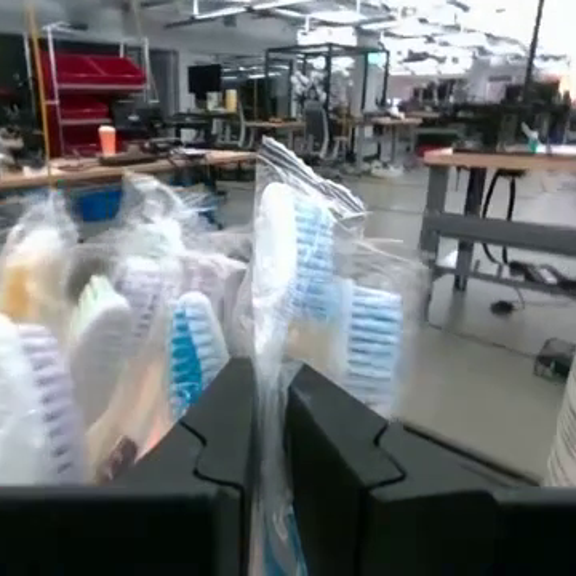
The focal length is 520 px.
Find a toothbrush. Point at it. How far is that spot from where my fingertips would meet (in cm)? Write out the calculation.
Where the fingertips would meet: pixel (263, 377), depth ≈ 10.9 cm
Toothbrush: pixel (199, 352), depth ≈ 10.8 cm
Ahead = object depth - fingertip depth = 10.8 - 10.9 = -0.1 cm
Right of the fingertips ≈ -1.4 cm
Down from the fingertips ≈ -0.5 cm
Distance = √(ahead² + right² + down²) = √((-0.1)² + (-1.4)² + (-0.5)²) = 1.5 cm
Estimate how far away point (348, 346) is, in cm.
11.5
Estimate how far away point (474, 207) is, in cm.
267.7
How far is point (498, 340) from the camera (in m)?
2.416
